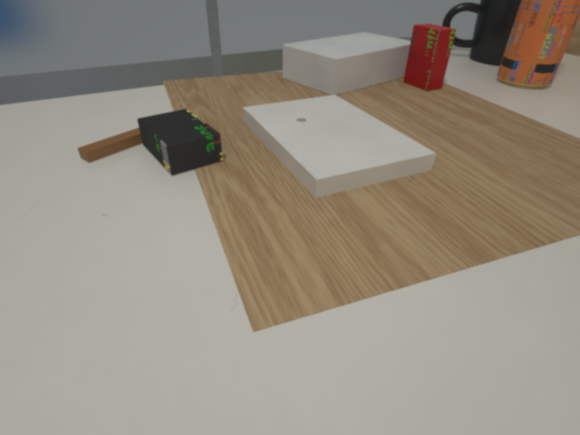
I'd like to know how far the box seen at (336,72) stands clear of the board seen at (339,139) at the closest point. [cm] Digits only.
3.4
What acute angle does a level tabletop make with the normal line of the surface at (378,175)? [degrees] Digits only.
0
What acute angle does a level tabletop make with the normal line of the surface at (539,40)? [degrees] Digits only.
0
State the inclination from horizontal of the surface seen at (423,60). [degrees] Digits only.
90
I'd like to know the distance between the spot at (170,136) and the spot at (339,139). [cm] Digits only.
10.6
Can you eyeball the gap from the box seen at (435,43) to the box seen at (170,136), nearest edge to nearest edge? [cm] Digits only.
23.7
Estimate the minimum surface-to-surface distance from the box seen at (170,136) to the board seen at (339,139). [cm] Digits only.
3.4
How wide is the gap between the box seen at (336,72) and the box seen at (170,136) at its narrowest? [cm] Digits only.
14.9
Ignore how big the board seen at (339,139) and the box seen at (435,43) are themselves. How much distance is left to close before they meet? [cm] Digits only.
11.1
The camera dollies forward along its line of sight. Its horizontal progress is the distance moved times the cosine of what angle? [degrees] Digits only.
36
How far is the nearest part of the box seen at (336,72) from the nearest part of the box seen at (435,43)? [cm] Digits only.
1.2
